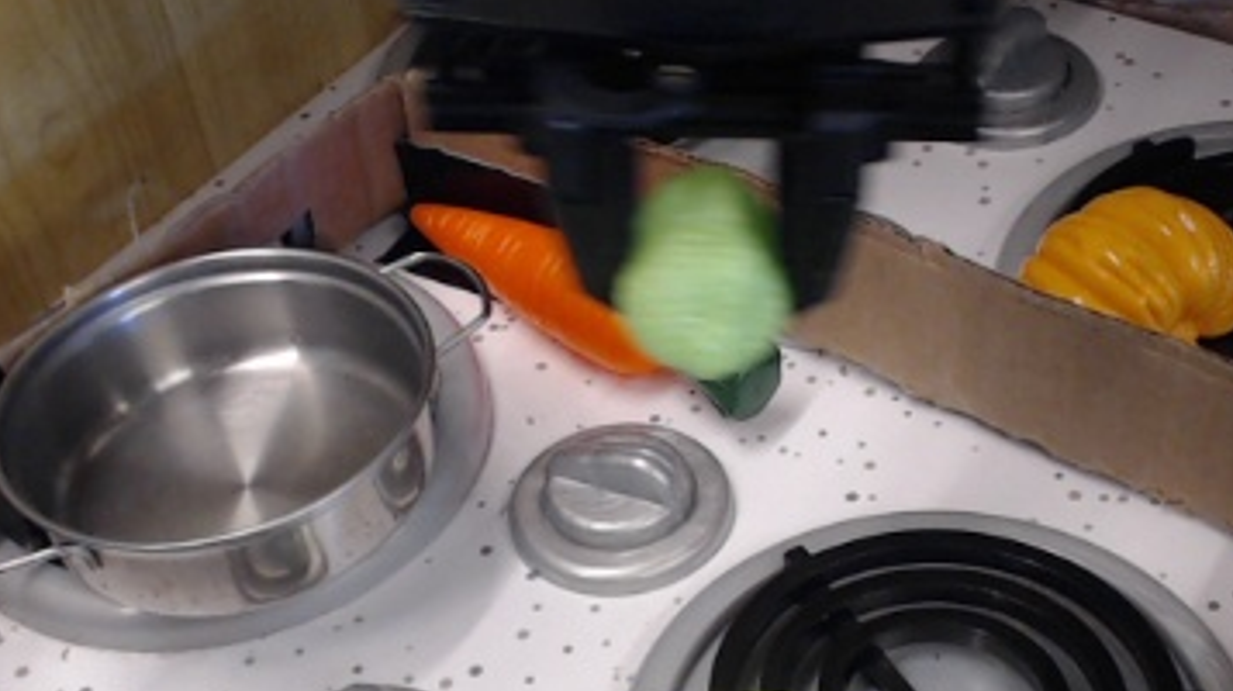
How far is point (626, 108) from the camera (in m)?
0.368
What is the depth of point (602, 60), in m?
0.368
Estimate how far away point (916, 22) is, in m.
0.350
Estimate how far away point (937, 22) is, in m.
0.350
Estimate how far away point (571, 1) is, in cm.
35.0
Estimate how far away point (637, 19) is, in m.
0.345
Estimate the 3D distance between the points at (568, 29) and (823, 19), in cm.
4.2
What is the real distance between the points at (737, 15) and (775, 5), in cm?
1.0
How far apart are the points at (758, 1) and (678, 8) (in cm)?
1.3
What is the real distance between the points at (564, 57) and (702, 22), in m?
0.035
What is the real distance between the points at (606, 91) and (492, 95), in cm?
2.0
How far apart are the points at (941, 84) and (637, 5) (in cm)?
5.7
